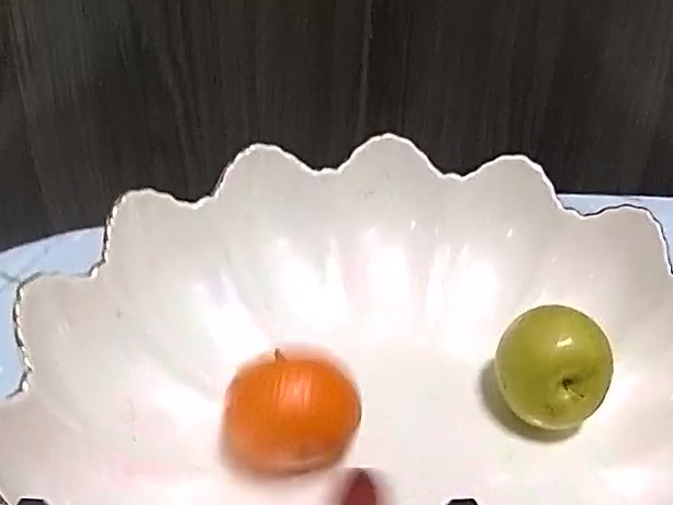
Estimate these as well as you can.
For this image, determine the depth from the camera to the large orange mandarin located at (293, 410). 21.3 centimetres
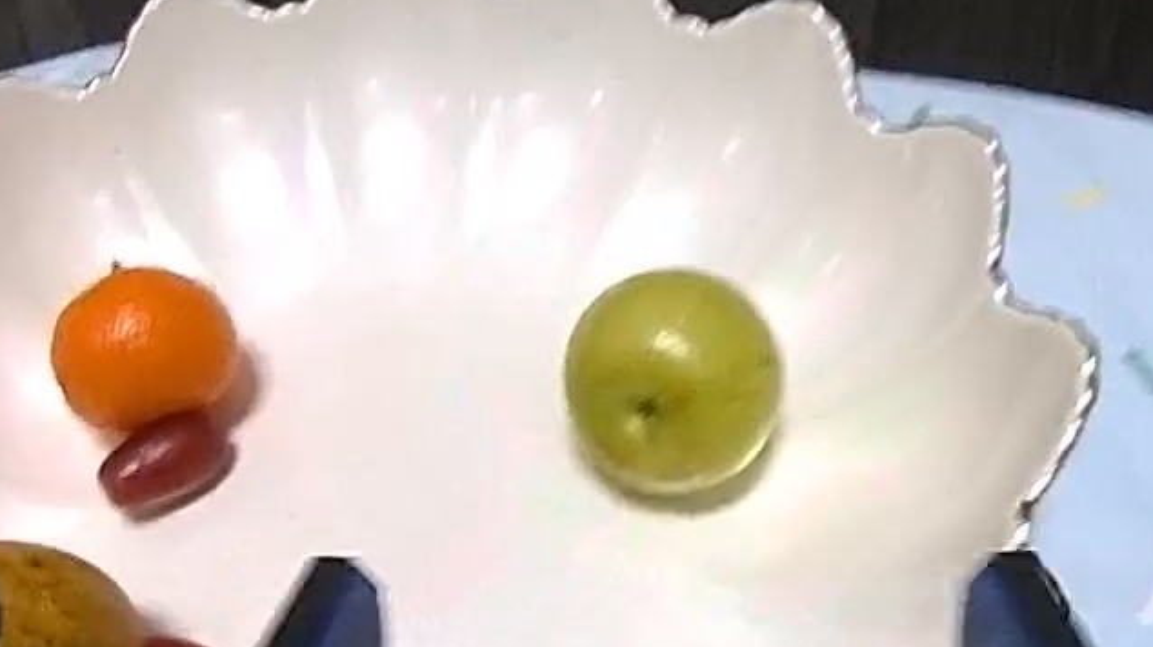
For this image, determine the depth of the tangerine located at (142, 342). 23.4 centimetres
